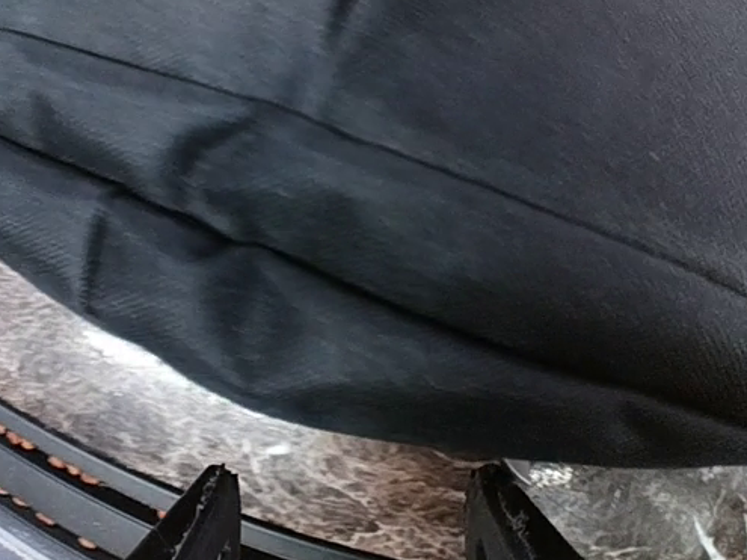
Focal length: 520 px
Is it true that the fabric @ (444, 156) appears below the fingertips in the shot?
No
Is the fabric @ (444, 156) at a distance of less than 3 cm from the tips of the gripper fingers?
No
